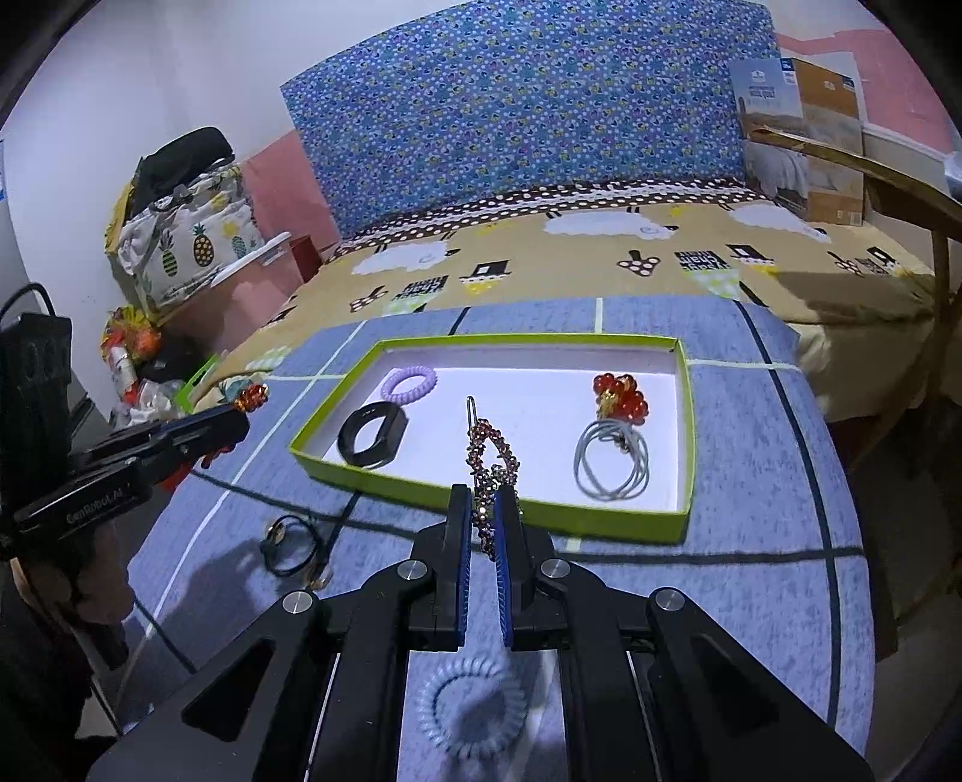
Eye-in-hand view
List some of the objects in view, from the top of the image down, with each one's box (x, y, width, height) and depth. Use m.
green-rimmed white box: [290, 333, 405, 210]; 0.292 m
purple spiral hair tie: [381, 366, 56, 40]; 0.333 m
black wristband: [337, 401, 71, 66]; 0.267 m
gray cable loop: [573, 418, 76, 84]; 0.229 m
black hair tie: [259, 514, 64, 64]; 0.229 m
light blue spiral hair tie: [418, 657, 109, 103]; 0.142 m

